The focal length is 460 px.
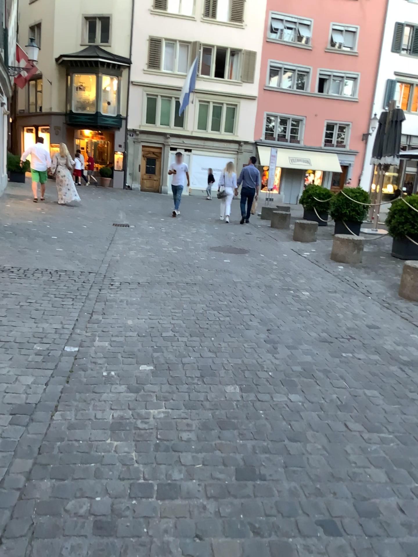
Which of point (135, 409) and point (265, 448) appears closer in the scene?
point (265, 448)

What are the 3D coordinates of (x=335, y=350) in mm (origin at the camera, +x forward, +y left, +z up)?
(3566, -980, -601)

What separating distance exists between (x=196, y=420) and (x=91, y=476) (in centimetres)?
64

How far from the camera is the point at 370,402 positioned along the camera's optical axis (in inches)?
109

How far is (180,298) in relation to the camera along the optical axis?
14.9 ft

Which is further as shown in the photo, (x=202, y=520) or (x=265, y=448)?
(x=265, y=448)

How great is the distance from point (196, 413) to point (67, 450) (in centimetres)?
68

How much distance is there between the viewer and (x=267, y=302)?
4664 mm

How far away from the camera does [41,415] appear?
2371mm

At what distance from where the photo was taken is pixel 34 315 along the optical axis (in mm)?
3814

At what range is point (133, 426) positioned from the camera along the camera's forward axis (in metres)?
2.31

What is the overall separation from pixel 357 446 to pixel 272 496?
0.64m

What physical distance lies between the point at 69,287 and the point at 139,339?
1.54 m

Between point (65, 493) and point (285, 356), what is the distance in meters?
1.90

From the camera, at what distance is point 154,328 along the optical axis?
3695 mm

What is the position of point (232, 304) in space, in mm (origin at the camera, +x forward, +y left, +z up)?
(4477, -240, -312)

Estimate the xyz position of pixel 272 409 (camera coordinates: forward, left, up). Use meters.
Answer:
(2.57, -0.36, -0.76)

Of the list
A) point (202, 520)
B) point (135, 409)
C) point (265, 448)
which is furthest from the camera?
point (135, 409)

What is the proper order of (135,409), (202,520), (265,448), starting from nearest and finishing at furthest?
(202,520) < (265,448) < (135,409)

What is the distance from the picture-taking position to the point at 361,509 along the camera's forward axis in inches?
72.6

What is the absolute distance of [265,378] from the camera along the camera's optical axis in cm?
295

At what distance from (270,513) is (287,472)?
29 cm
